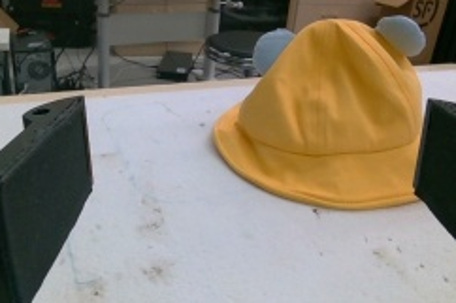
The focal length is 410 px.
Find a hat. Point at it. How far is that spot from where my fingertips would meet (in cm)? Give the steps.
Where the fingertips would meet: pixel (247, 126), depth ≈ 11.4 cm
Hat: pixel (332, 119), depth ≈ 32.1 cm
Ahead = object depth − fingertip depth = 32.1 − 11.4 = 20.7 cm
Right of the fingertips ≈ 8.4 cm
Down from the fingertips ≈ 0.8 cm
Distance = √(ahead² + right² + down²) = √(20.7² + 8.4² + 0.8²) = 22.4 cm
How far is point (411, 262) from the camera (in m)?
0.258
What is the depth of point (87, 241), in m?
0.251
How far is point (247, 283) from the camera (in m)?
0.232
